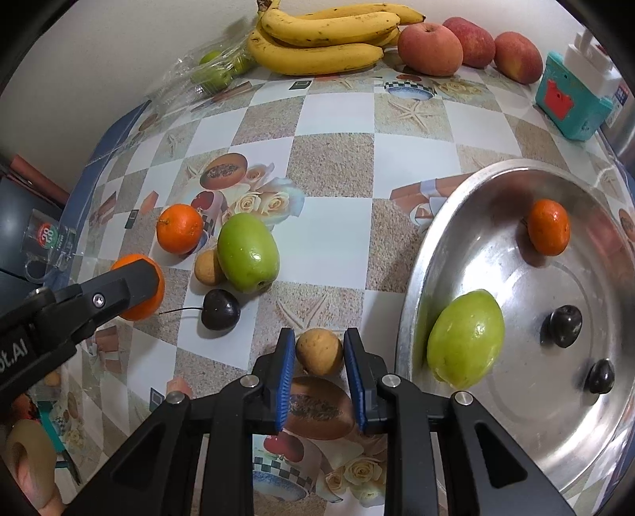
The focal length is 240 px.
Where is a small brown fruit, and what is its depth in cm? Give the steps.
Location: (318, 351)
Opposite edges: (319, 327), (319, 376)
Apparent size = 376 - 327 = 49 px
True size ≈ 2.5 cm
Depth = focal length * true size / apparent size = 240 * 2.5 / 49 = 12.2 cm
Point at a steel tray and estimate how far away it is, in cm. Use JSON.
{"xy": [413, 278], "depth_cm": 10.3}
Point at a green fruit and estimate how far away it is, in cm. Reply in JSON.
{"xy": [465, 338], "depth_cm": 8.9}
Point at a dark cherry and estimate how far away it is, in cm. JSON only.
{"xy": [220, 314], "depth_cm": 13.6}
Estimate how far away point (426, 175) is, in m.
0.146
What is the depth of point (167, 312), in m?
0.169
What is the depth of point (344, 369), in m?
0.130
